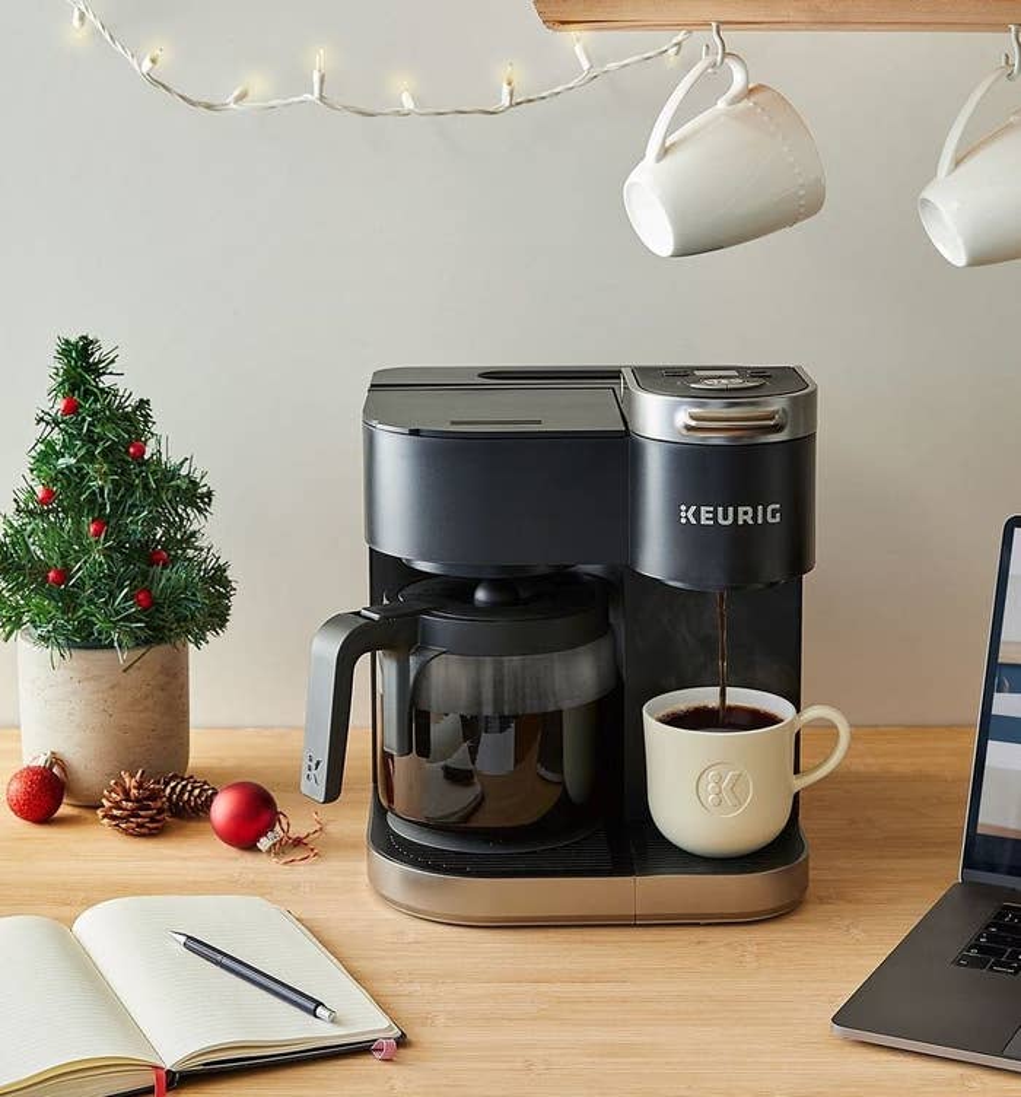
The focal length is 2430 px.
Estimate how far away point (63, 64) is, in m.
1.783
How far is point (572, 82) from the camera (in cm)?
177.5
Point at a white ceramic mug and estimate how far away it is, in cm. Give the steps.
Position in the image: (728, 770)
Endpoints: (649, 797), (849, 731)
Apparent size = √((849 - 649)² + (797 - 731)²) = 211 px
Actual size ≈ 13.0 cm
Distance from the camera = focal length × actual size / apparent size = 2430 × 13.0 / 211 = 149.7 cm
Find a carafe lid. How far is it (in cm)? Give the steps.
Position in the image: (509, 613)
Endpoints: (398, 600), (606, 613)
Apparent size = √((606 - 398)² + (613 - 600)²) = 208 px
Actual size ≈ 12.9 cm
Distance from the camera = focal length × actual size / apparent size = 2430 × 12.9 / 208 = 150.7 cm
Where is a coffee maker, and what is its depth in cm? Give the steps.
Position in the image: (565, 629)
Endpoints: (473, 922), (643, 366)
Apparent size = √((643 - 473)² + (922 - 366)²) = 581 px
Actual size ≈ 35.7 cm
Distance from the camera = focal length × actual size / apparent size = 2430 × 35.7 / 581 = 149.3 cm
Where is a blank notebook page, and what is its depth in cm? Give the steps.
Position in the image: (216, 995)
Endpoints: (73, 931), (397, 1030)
Apparent size = √((397 - 73)² + (1030 - 931)²) = 339 px
Actual size ≈ 19.5 cm
Distance from the camera = focal length × actual size / apparent size = 2430 × 19.5 / 339 = 139.8 cm
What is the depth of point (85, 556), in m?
1.659
